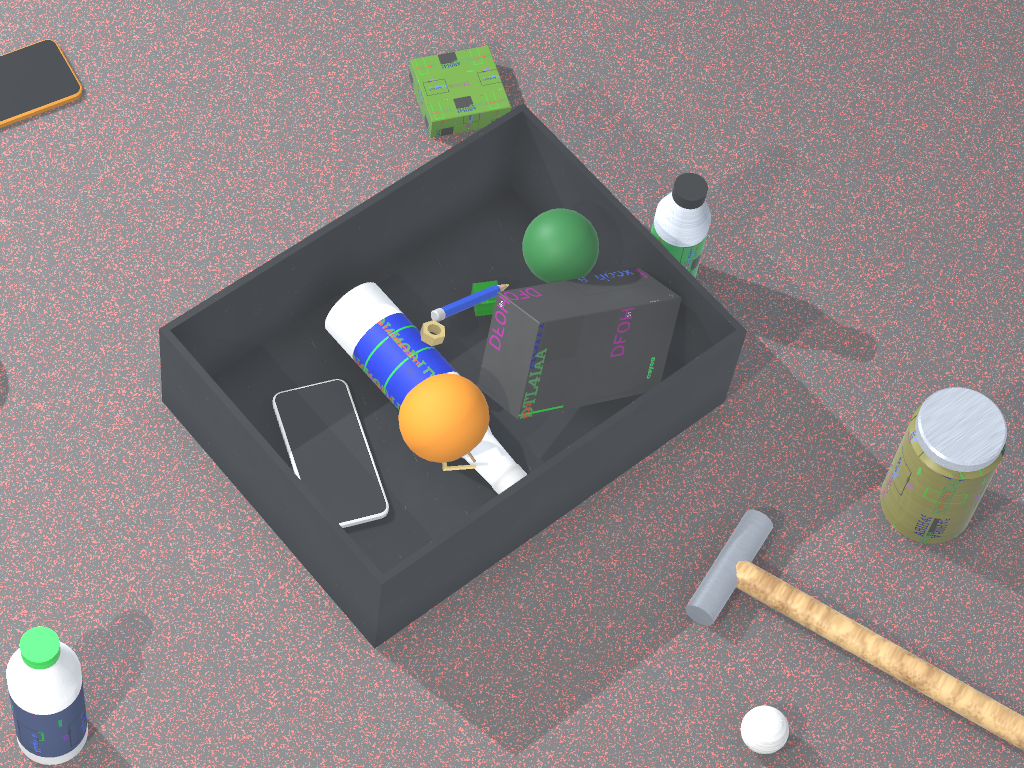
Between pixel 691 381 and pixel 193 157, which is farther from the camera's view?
pixel 193 157

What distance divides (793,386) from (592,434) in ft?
0.871

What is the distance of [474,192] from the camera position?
7.910 ft

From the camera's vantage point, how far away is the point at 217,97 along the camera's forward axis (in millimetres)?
2480

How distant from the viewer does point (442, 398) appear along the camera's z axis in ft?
7.116

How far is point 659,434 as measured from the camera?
7.547ft

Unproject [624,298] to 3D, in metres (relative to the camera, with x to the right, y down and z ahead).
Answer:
(0.097, -0.074, 2.263)

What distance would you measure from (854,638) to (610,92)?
0.612 metres

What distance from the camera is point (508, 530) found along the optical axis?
2214mm

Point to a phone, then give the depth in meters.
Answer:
(331,451), 2.283 meters

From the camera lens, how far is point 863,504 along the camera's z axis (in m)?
2.317

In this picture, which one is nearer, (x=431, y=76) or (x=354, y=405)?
(x=354, y=405)

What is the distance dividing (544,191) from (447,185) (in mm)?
97

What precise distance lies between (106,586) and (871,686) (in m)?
0.651

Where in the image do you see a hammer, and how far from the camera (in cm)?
(838, 629), 222.5 cm

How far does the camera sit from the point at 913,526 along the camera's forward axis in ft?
7.478

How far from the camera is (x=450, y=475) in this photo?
2291mm

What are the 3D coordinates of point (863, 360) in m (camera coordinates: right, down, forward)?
(0.320, -0.021, 2.395)
